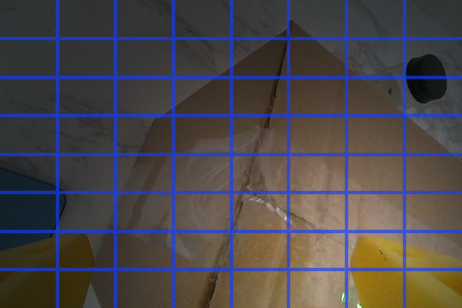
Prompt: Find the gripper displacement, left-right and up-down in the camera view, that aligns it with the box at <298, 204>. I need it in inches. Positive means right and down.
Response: 1.0, -0.4

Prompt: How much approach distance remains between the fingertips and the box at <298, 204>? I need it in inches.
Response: 0.4

